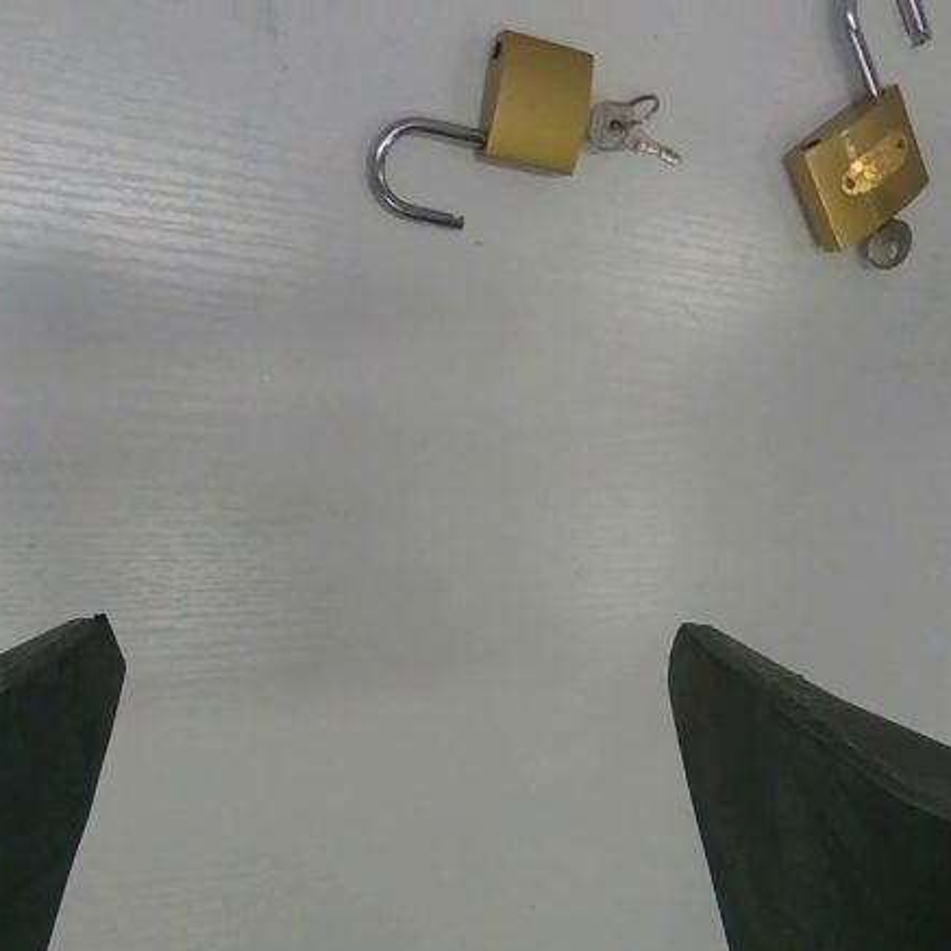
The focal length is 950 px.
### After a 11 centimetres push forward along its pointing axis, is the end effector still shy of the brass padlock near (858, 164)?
Yes.

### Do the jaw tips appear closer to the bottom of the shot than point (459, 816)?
No.

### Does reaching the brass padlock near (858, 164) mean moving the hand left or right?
Right.

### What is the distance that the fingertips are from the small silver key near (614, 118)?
22 centimetres.

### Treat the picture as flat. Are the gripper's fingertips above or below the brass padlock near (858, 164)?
Below.

